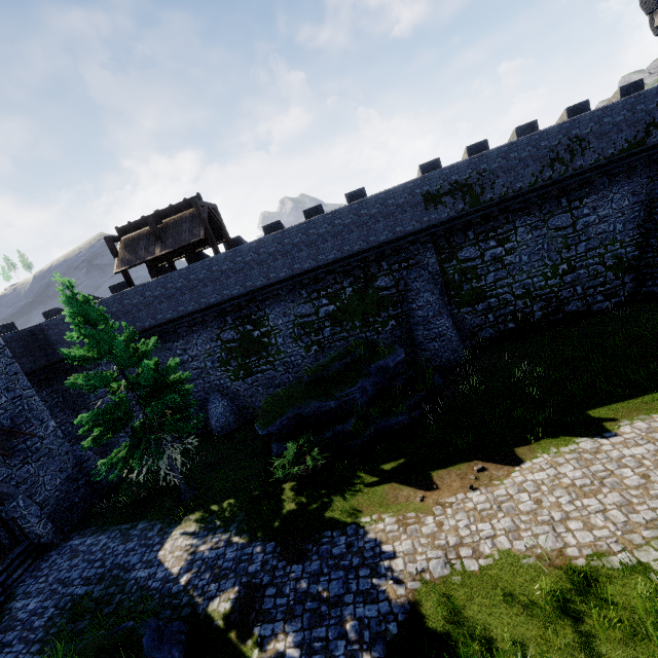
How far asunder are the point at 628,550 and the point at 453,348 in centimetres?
1179

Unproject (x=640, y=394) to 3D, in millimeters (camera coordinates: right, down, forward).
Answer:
(11115, 2333, 11758)

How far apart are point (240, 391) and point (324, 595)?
1445 centimetres

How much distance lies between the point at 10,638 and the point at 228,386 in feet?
43.2

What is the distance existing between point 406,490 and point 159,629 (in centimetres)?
785

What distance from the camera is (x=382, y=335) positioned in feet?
66.1

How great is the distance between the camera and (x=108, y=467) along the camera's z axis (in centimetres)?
1279

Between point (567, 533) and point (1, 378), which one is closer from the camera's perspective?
point (567, 533)

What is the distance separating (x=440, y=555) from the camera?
28.7 ft

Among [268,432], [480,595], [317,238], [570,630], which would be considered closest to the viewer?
[570,630]

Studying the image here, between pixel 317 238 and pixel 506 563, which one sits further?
pixel 317 238

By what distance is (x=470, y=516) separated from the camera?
9453 millimetres

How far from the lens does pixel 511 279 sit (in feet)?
61.9

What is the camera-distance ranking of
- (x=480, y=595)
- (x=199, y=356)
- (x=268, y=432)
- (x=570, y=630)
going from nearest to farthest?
(x=570, y=630), (x=480, y=595), (x=268, y=432), (x=199, y=356)

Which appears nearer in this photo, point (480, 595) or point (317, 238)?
point (480, 595)

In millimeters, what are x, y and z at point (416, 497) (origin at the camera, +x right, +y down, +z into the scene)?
(2947, 5636, 11031)

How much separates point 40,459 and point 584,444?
78.1 ft

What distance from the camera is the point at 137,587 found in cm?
1143

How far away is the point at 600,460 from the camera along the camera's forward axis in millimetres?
9688

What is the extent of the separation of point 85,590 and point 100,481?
7909 millimetres

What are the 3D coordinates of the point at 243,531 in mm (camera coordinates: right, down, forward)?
(-3115, 7330, 11938)

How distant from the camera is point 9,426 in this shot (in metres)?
15.9

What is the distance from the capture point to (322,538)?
34.5 ft
